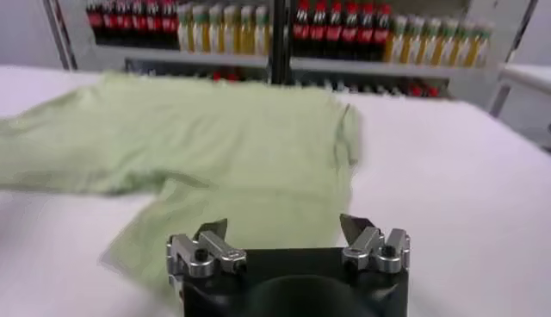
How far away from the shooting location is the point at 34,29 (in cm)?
202.7

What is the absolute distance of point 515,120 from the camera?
206.3cm

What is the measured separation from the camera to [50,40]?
206.7cm

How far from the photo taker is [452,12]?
3.994ft

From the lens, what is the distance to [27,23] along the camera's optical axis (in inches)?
78.89

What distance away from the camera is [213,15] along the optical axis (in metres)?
1.250

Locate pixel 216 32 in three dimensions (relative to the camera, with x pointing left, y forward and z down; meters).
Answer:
(0.280, 1.283, -0.584)

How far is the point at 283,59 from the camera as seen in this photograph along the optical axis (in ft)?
4.162

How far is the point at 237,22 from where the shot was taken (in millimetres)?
1262

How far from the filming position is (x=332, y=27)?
47.67 inches
